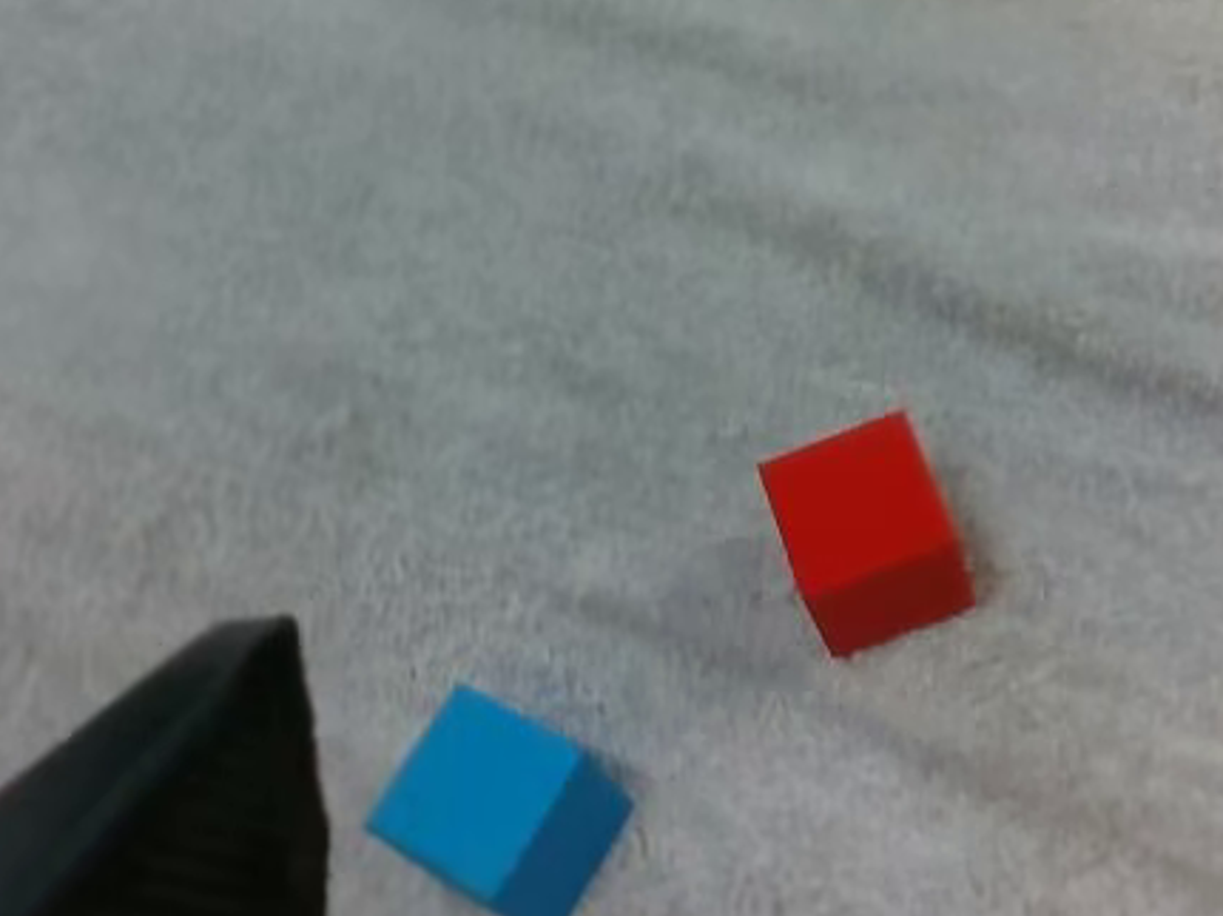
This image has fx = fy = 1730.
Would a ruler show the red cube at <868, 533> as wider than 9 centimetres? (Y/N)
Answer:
N.
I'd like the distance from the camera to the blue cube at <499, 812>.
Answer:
It's 38.3 centimetres away.
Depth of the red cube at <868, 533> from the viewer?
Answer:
40.1 centimetres from the camera.
